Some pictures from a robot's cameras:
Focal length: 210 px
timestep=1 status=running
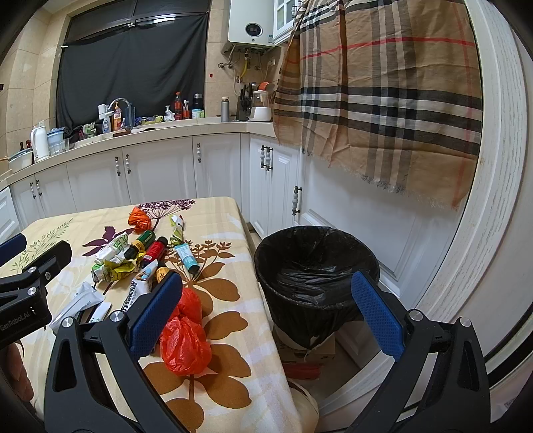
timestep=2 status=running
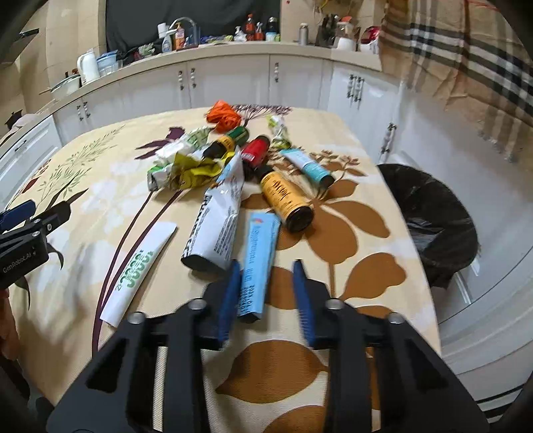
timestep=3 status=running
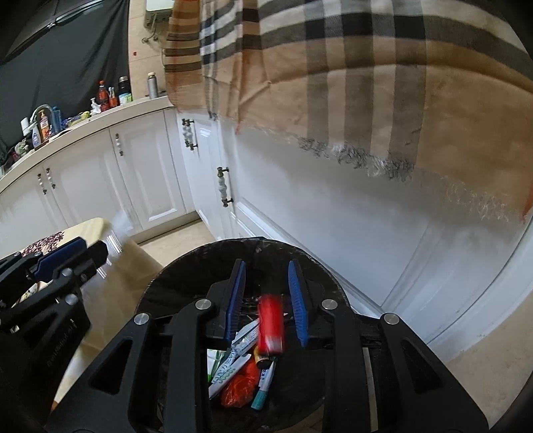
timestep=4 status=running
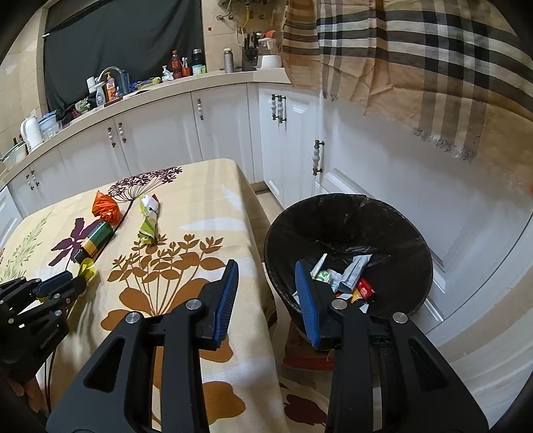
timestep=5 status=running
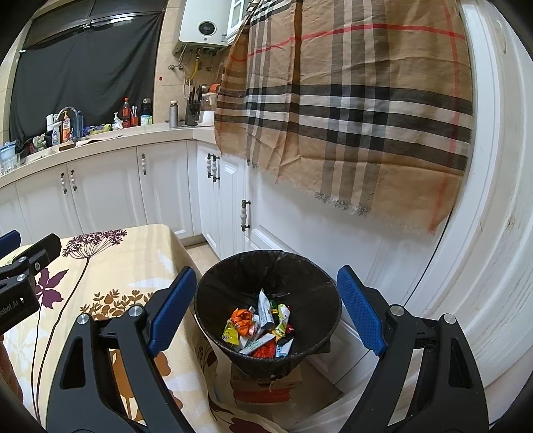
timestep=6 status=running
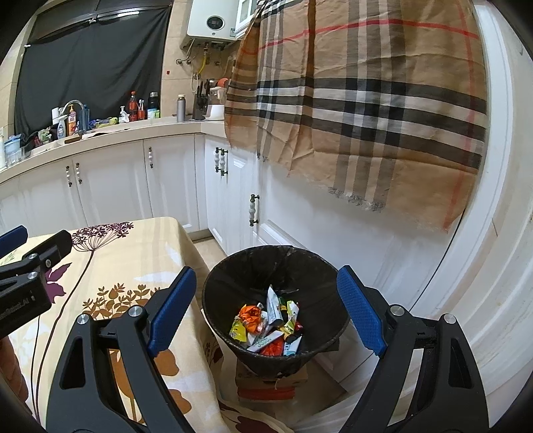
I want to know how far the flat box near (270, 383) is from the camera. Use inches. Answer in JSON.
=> {"value_in": 15.2}
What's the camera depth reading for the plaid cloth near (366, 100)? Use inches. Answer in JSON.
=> {"value_in": 9.8}
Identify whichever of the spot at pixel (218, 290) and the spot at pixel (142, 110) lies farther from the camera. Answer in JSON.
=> {"value": "spot at pixel (142, 110)"}
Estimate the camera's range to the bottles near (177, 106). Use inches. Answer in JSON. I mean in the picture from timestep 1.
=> {"value_in": 55.7}
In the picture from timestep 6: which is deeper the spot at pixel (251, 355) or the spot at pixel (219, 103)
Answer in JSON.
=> {"value": "spot at pixel (219, 103)"}
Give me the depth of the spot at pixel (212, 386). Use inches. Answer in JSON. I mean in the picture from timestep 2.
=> {"value_in": 3.0}
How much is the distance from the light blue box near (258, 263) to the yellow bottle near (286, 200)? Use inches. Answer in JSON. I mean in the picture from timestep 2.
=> {"value_in": 2.1}
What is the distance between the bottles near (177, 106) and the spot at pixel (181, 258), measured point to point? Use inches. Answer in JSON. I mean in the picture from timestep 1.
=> {"value_in": 63.5}
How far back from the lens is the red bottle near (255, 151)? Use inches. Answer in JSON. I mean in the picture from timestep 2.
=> {"value_in": 7.8}
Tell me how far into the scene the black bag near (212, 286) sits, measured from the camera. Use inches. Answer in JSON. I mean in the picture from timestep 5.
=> {"value_in": 15.3}
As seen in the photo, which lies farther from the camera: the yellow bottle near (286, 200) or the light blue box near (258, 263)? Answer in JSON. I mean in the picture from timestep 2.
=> {"value": "yellow bottle"}
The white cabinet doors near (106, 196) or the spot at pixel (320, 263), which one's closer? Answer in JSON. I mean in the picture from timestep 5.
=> {"value": "spot at pixel (320, 263)"}
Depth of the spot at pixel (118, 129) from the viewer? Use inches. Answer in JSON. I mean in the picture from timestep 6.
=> {"value_in": 43.8}
